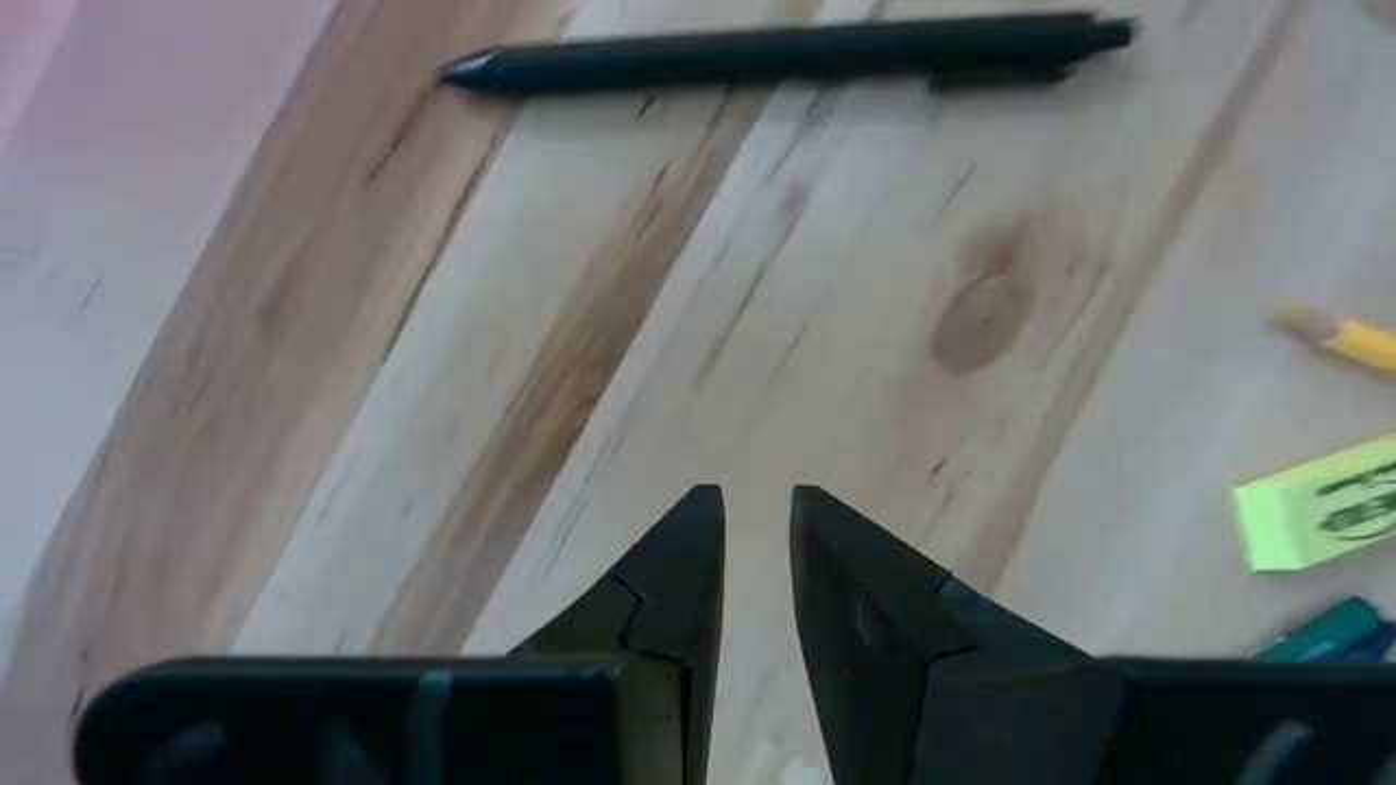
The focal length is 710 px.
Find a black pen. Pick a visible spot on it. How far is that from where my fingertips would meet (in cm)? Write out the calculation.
Where the fingertips would meet: at (768, 522), depth ≈ 11.0 cm
Black pen: at (786, 53), depth ≈ 14.6 cm
Forward = object depth − fingertip depth = 14.6 − 11.0 = 3.6 cm
Right of the fingertips ≈ 0.7 cm
Down from the fingertips ≈ -9.1 cm
Total distance = √(forward² + right² + down²) = √(3.6² + 0.7² + (-9.1)²) = 9.8 cm
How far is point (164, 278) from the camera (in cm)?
14.9
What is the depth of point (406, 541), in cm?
15.5
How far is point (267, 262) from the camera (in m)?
0.15
